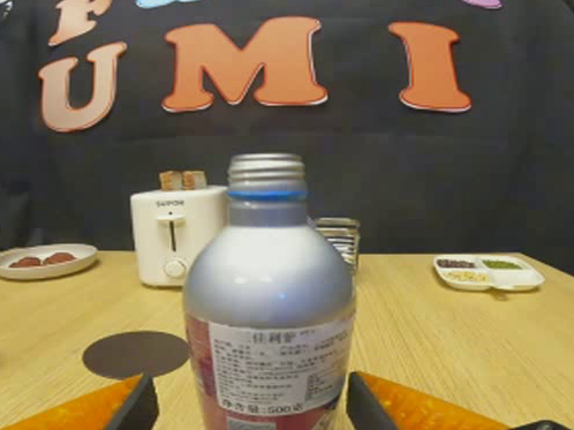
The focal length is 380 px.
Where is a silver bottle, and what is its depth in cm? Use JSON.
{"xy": [267, 330], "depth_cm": 13.4}
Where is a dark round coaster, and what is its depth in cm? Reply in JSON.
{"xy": [136, 354], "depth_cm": 34.1}
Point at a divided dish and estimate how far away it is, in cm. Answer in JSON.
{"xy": [486, 273], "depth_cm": 51.3}
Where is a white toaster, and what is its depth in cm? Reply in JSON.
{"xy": [174, 234], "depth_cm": 54.1}
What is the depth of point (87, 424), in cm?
10.4
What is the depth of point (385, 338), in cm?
36.6
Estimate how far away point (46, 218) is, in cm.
104.4
